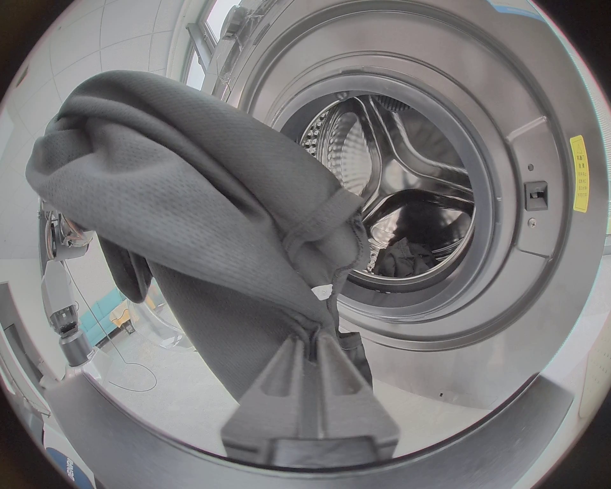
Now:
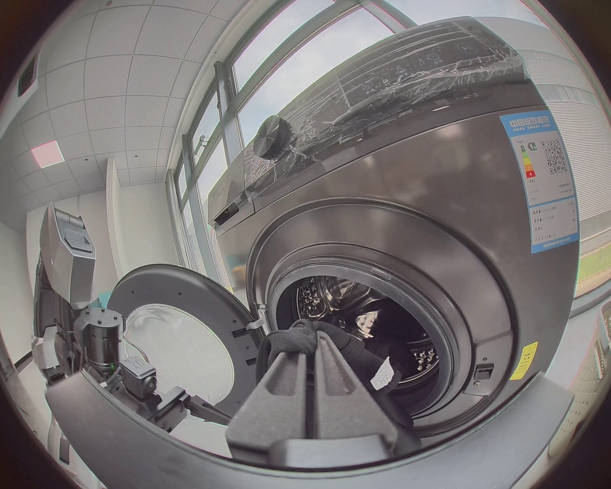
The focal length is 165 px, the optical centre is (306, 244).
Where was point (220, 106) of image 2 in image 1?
[202, 62]
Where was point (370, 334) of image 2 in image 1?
[389, 245]
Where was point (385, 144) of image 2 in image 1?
out of view
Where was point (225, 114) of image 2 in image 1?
[209, 67]
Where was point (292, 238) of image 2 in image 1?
[266, 96]
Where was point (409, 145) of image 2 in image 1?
out of view
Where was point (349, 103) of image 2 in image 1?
out of view
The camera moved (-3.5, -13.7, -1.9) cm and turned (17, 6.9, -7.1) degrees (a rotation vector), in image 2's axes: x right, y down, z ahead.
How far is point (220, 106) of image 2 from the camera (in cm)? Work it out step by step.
In image 1: (202, 62)
Lens distortion: too large to triangulate
Depth ≈ 120.0 cm
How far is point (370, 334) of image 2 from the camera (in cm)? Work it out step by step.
In image 1: (389, 245)
Lens distortion: too large to triangulate
Depth ≈ 51.8 cm
